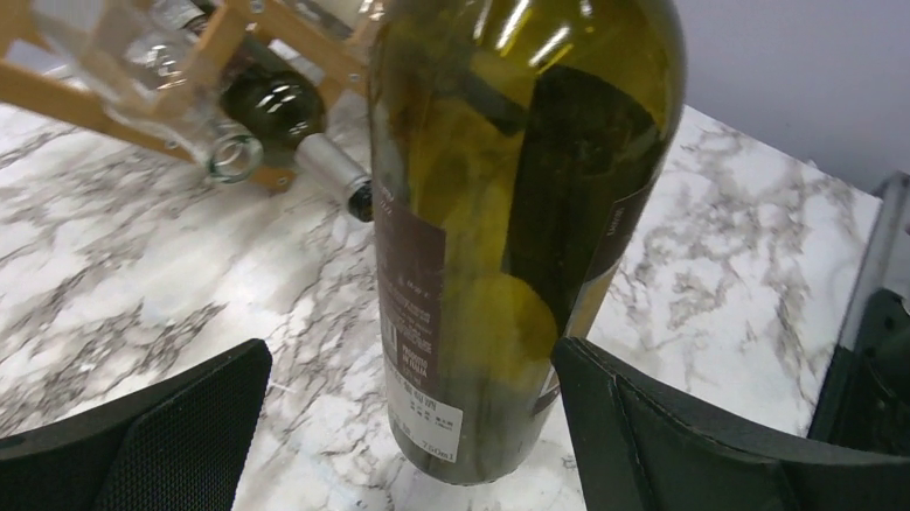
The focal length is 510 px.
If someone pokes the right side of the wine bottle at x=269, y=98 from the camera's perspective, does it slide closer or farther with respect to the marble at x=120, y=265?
closer
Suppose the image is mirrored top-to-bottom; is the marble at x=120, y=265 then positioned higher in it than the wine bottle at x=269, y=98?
yes
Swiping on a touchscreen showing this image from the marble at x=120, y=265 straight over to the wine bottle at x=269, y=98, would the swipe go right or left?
right
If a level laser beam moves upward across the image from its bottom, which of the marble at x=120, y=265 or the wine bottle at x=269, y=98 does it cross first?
the marble
